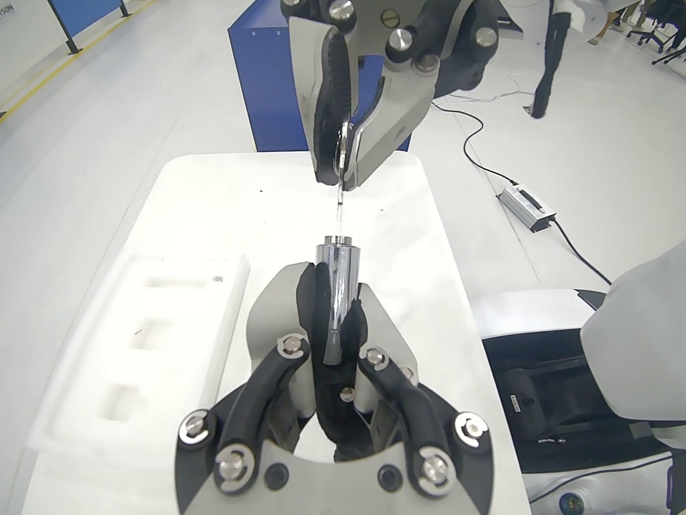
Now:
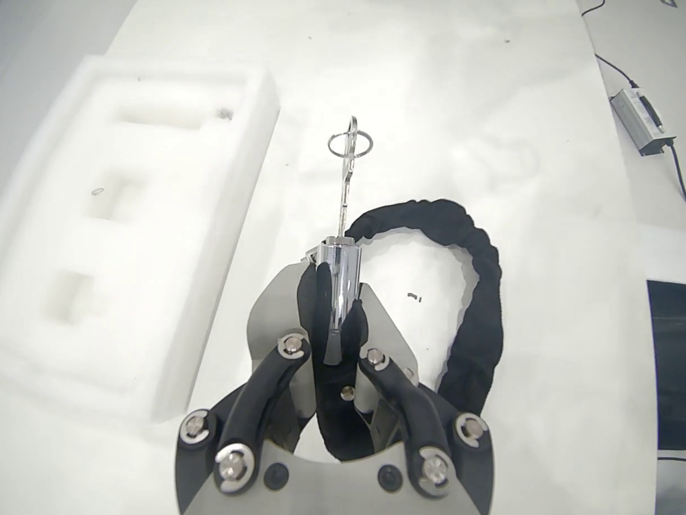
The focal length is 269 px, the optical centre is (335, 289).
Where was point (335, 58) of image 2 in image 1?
[282, 235]
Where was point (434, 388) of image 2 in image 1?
hidden
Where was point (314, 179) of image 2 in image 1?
hidden
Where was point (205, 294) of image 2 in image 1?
[209, 389]
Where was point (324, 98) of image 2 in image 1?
[276, 259]
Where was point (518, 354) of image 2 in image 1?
hidden
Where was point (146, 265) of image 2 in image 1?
[172, 375]
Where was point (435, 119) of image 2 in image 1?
hidden
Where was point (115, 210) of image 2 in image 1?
[149, 342]
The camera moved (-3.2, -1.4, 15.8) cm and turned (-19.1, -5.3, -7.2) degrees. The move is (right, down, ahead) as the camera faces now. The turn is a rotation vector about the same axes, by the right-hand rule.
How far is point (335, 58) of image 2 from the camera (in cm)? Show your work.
In image 1: (282, 235)
Lens distortion: too large to triangulate
Depth ≈ 28.4 cm
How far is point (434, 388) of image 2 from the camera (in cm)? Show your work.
In image 1: hidden, so can't triangulate
Depth ≈ 20.5 cm
